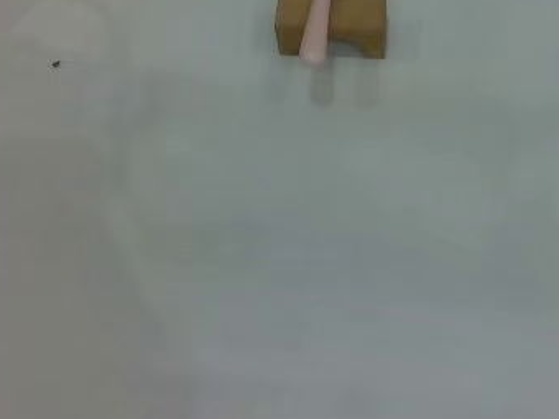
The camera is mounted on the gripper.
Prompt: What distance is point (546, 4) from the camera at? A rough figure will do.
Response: Around 57 cm

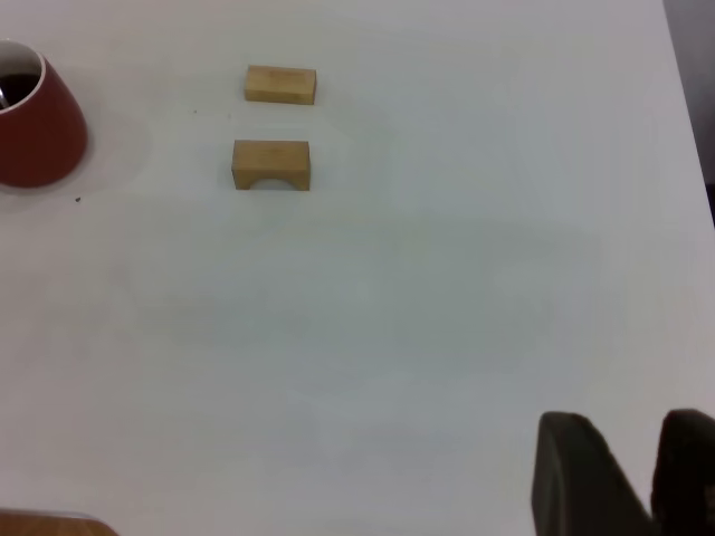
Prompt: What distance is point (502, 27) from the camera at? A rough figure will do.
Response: Around 67 cm

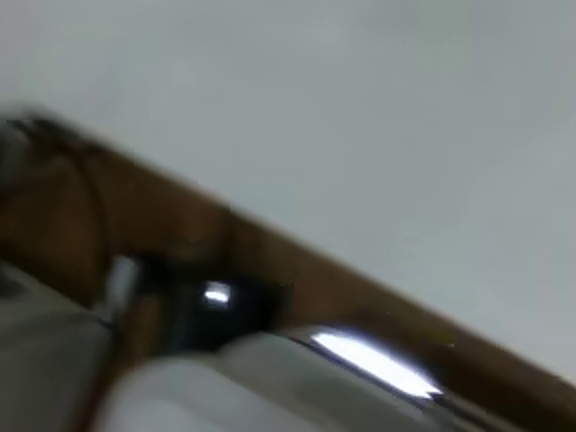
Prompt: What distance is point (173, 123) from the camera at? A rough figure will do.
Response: Around 62 cm

